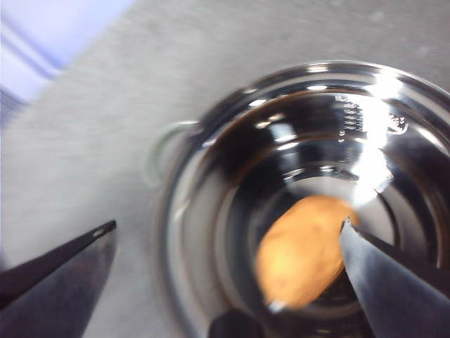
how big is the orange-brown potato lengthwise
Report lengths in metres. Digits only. 0.092
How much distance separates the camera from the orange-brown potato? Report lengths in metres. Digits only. 0.228
